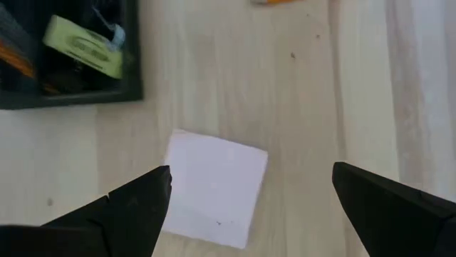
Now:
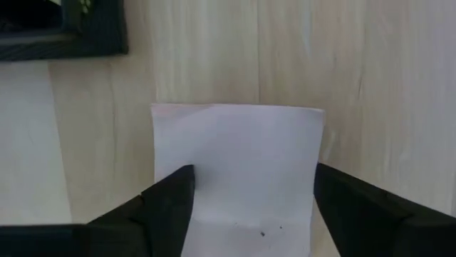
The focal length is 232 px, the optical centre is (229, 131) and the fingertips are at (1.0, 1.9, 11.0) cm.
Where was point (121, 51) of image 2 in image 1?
[140, 98]
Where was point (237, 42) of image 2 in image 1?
[205, 96]
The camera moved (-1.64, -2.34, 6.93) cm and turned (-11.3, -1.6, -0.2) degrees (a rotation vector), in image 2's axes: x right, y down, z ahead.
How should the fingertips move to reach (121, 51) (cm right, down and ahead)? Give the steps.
Same point in image 1: (140, 98)
Lens distortion: small
Without the rotation = (140, 98) rotated by (11.3, 1.6, 0.2) degrees = (143, 50)
Shift in x = 143 - 121 = 22 px
Pixels from centre = 143 - 229 = -86 px
Depth = (focal length * move right - pixels from centre * move ahead) / shift = (232 * (-1.64) - (-86) * 6.93) / 22 = (-380.48 - (-595.98)) / 22 = 215.5 / 22 = 9.8 cm
Right of the camera = (x - centre x) * depth / focal length = (121 - 229) * 9.8 / 232 = -4.6 cm
Down from the camera = (y - centre y) * depth / focal length = (51 - 131) * 9.8 / 232 = -3.4 cm
Offset = (right, down, depth) - fingertips = (-4.6, -3.4, 9.8) - (1.0, 1.9, 11.0) = (-5.6, -5.3, -1.2) cm
Between the fingers? no
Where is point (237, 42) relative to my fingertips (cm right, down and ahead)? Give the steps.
Same point in image 1: (205, 96)
Lens distortion: small
Without the rotation = (205, 96) rotated by (11.3, 1.6, 0.2) degrees = (211, 47)
Shift in x = 211 - 237 = -26 px
Pixels from centre = 211 - 229 = -18 px
Depth = (focal length * move right - pixels from centre * move ahead) / shift = (232 * (-1.64) - (-18) * 6.93) / (-26) = (-380.48 - (-124.74)) / (-26) = -255.74 / (-26) = 9.8 cm
Right of the camera = (x - centre x) * depth / focal length = (237 - 229) * 9.8 / 232 = 0.3 cm
Down from the camera = (y - centre y) * depth / focal length = (42 - 131) * 9.8 / 232 = -3.8 cm
Offset = (right, down, depth) - fingertips = (0.3, -3.8, 9.8) - (1.0, 1.9, 11.0) = (-0.7, -5.7, -1.2) cm
Between the fingers? no
